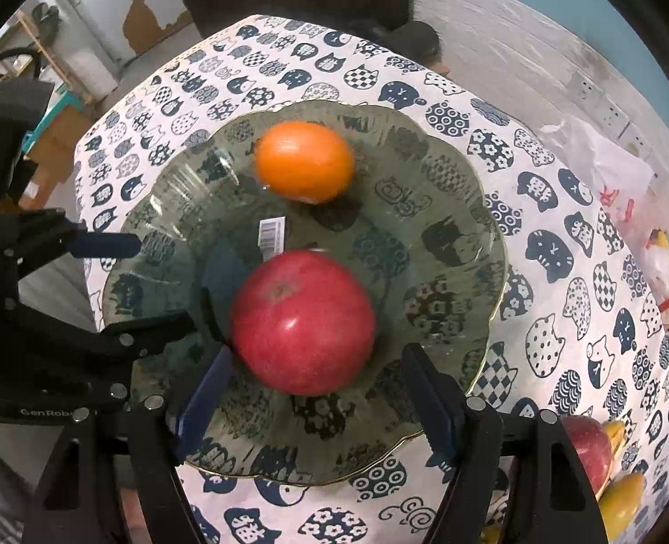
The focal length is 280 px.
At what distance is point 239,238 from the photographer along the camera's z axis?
20.4 cm

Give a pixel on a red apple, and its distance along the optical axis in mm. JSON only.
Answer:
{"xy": [303, 321], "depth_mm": 106}

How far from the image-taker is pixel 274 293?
0.111 meters

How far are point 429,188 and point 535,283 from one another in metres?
0.103

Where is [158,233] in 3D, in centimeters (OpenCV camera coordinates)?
(-14.9, -3.4, 20.0)

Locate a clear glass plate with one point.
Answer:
[440, 255]

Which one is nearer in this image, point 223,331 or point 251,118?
point 223,331

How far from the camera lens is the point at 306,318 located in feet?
0.349

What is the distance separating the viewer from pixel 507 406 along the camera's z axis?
5.12 inches

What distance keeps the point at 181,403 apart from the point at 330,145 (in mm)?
148

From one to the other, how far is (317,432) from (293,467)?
0.026 m

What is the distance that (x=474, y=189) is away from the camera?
5.43 inches

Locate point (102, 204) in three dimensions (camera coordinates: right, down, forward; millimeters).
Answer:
(-258, -79, 223)

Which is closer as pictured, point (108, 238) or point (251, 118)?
point (108, 238)

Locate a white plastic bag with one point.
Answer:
[597, 152]

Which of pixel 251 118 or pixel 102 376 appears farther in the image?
pixel 251 118

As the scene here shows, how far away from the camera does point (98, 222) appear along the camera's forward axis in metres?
0.210

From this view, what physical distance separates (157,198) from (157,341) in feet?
0.457

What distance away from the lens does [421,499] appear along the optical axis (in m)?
0.120

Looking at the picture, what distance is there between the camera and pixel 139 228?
0.595ft
